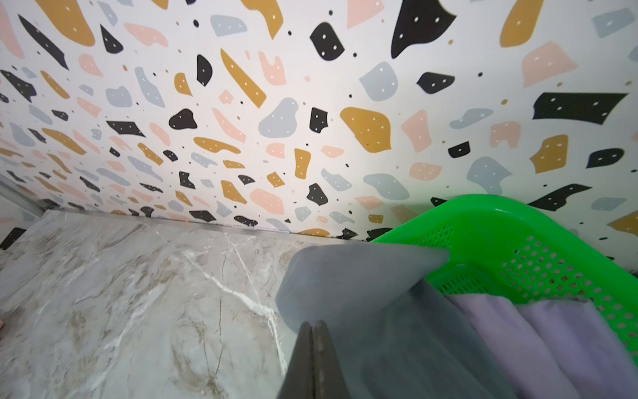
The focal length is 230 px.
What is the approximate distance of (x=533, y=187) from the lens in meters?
0.247

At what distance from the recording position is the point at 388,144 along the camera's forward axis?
24.9 centimetres

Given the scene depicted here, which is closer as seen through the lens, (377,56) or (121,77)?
(377,56)

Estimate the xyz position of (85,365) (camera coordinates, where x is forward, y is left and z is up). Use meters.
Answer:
(0.327, 0.339, -0.225)

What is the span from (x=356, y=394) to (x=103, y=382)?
0.363 m

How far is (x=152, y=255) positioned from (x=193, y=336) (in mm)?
188

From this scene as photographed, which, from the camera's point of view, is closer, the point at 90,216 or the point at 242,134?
the point at 242,134

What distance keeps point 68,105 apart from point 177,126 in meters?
0.167

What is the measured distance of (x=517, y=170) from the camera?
23.6 cm

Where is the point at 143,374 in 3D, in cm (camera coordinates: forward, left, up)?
(30.7, 23.7, -22.1)

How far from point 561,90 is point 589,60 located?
20 millimetres

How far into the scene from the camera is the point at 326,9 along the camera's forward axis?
0.175 meters

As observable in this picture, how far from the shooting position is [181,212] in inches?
18.71

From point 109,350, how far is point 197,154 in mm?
300

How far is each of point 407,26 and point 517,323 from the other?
256mm

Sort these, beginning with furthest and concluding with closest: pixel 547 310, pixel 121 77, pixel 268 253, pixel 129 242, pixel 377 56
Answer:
pixel 129 242
pixel 268 253
pixel 121 77
pixel 547 310
pixel 377 56

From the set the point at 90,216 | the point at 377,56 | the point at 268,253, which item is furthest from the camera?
the point at 90,216

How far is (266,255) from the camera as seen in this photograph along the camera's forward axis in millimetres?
385

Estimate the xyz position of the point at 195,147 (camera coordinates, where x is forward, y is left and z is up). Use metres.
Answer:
(0.323, 0.175, 0.069)

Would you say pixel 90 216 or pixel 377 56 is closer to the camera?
pixel 377 56

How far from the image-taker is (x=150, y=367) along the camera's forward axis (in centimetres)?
31.0

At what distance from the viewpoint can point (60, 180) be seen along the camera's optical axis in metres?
0.490

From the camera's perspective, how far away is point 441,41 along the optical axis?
0.571 ft
